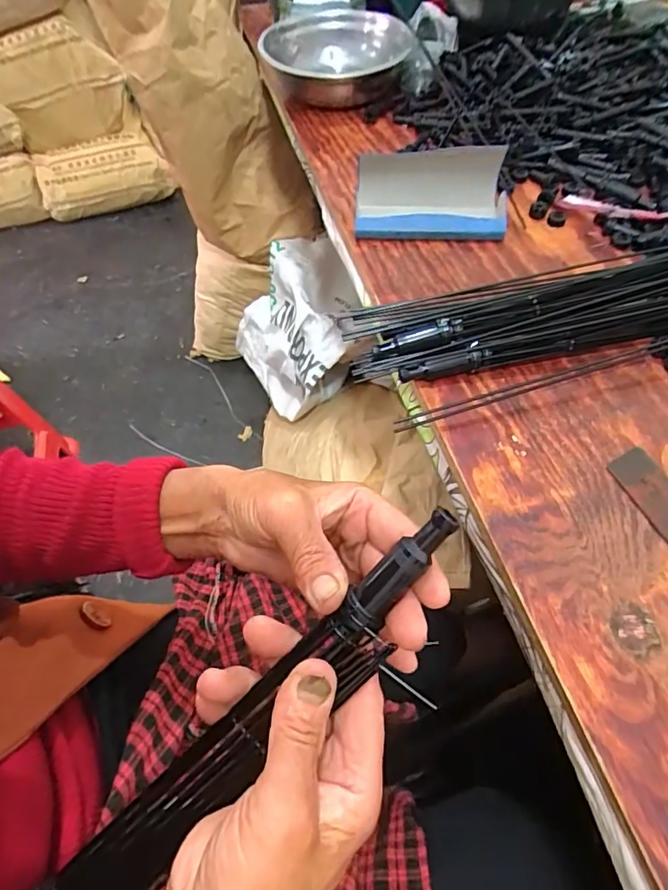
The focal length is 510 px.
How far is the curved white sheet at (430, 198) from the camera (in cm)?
54.7
